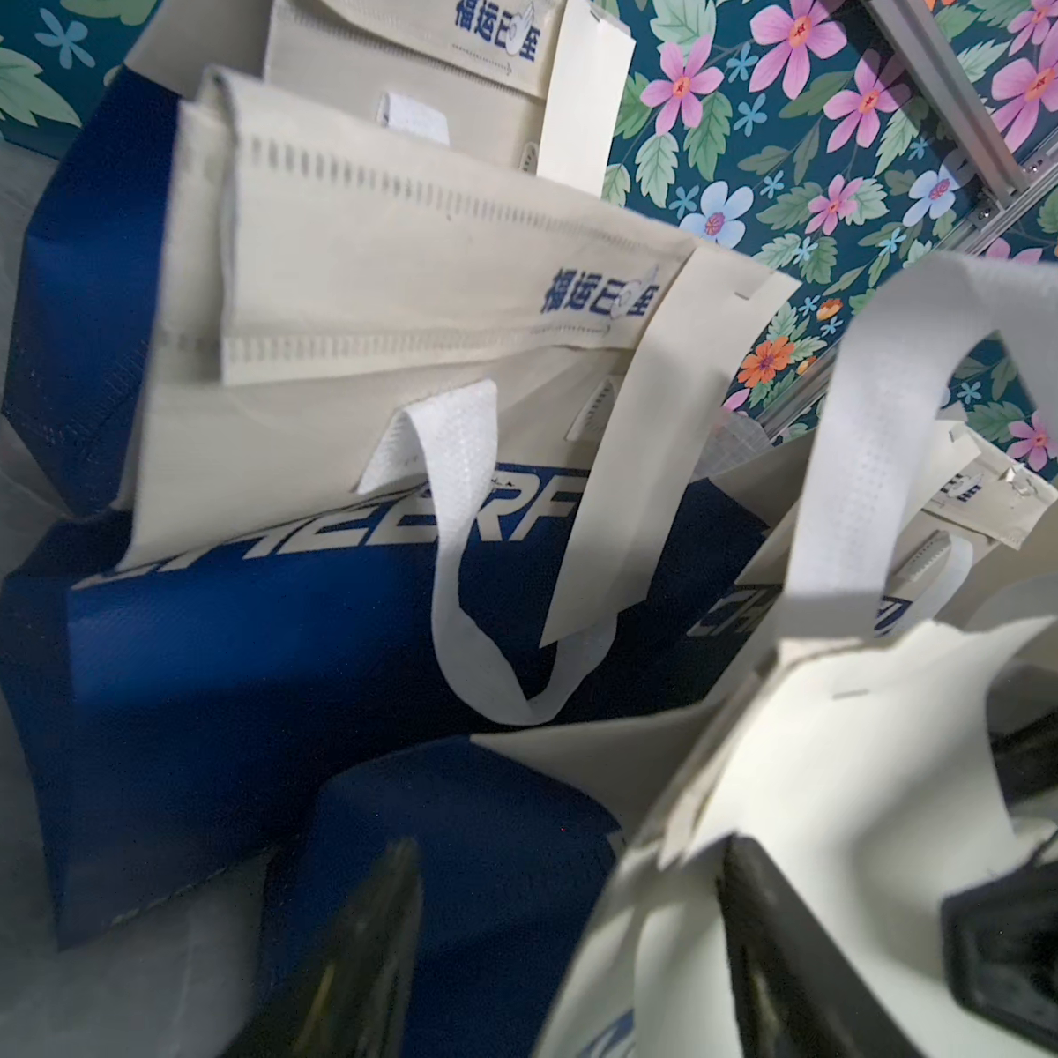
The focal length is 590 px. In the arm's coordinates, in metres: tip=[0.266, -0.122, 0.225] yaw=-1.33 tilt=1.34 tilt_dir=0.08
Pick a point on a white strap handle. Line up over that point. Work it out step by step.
White strap handle: pixel (442, 435)
Where the gripper would land: (581, 868)
Offset right in the image: about -0.041 m
Offset up in the image: about 0.074 m
Image right, in the arm's axes = (cos(yaw), sin(yaw)) = (cos(-1.33), sin(-1.33)) = (0.238, -0.971)
Image up, in the arm's axes = (-sin(yaw), cos(yaw)) = (0.971, 0.238)
Move = offset right * image right + offset up * image up = -0.041 * (0.238, -0.971) + 0.074 * (0.971, 0.238) = (0.062, 0.057) m
Target = tip + move = (0.266, -0.122) + (0.062, 0.057) = (0.328, -0.065) m
Distance to move = sqrt(0.062^2 + 0.057^2) = 0.084 m
Lined up before moving (within 0.02 m)? 0.084 >= 0.02, so no
